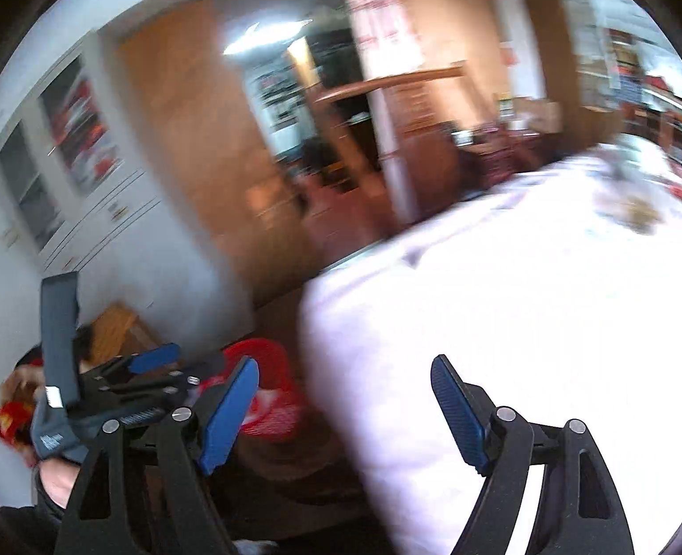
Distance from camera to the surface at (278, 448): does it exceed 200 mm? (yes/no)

Yes.

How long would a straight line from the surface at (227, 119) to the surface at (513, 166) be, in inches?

Approximately 69.4 in.

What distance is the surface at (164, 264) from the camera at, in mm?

Approximately 1032 mm.

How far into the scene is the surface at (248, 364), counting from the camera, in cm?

Approximately 10.7 cm.

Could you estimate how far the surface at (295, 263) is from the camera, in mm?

Approximately 1749 mm.

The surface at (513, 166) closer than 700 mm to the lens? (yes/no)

No.

